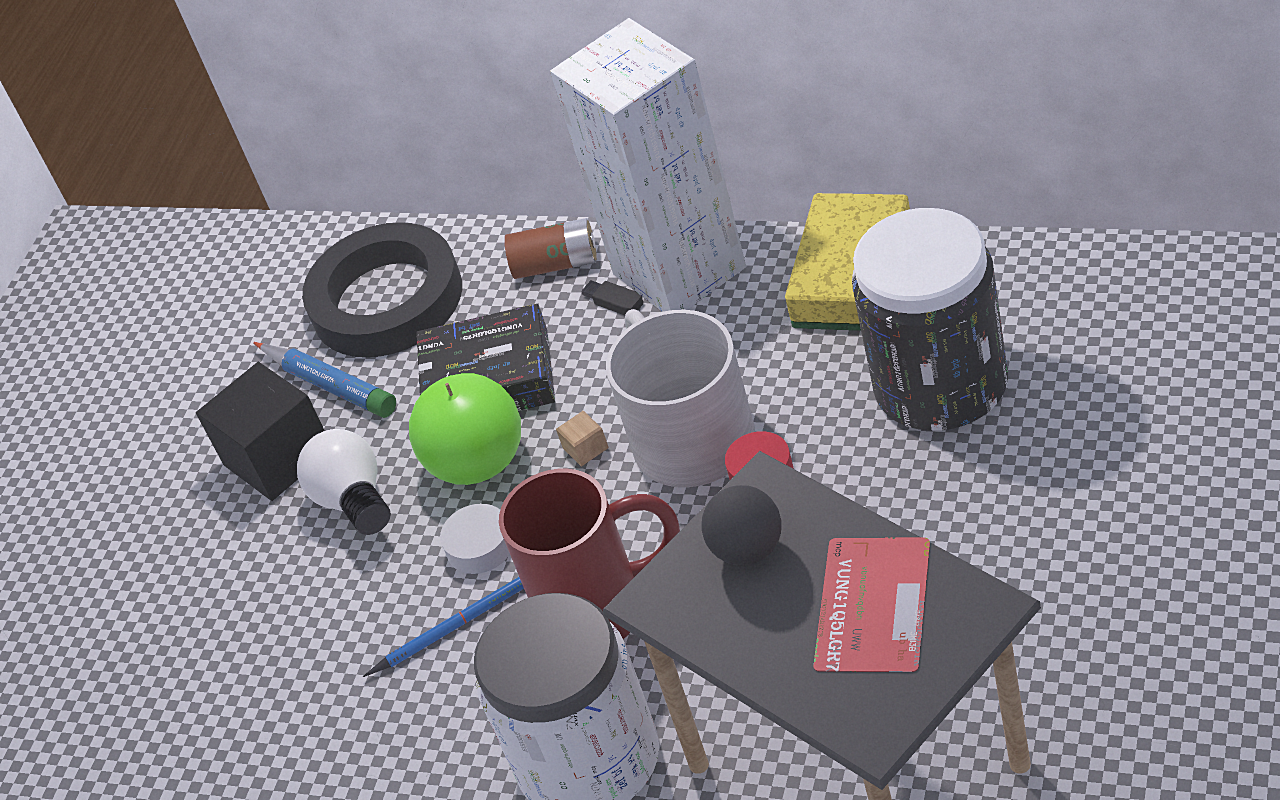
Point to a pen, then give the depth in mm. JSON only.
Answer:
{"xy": [448, 626], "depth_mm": 1404}

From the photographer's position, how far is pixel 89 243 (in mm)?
1750

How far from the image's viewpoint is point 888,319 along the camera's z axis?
4.478 ft

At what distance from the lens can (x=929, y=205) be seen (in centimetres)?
194.6

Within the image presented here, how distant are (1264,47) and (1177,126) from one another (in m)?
0.107

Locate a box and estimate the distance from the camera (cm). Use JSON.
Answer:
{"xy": [650, 165], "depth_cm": 146.1}

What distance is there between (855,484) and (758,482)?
20.0 cm

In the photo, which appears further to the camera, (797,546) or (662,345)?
(662,345)

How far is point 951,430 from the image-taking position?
56.44 inches

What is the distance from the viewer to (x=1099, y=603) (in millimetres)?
1319

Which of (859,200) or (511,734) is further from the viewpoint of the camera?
(859,200)

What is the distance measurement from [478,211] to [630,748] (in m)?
0.925

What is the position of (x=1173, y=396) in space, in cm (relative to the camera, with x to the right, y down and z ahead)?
(33.9, -0.2, 141.3)

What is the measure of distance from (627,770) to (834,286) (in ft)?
1.283

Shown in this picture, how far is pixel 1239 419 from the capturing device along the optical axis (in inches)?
54.71

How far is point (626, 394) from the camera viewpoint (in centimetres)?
140.3

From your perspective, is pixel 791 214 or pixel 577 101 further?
pixel 791 214

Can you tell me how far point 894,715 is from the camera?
1113 millimetres

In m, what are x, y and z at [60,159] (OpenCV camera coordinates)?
(-0.749, -0.311, 2.876)
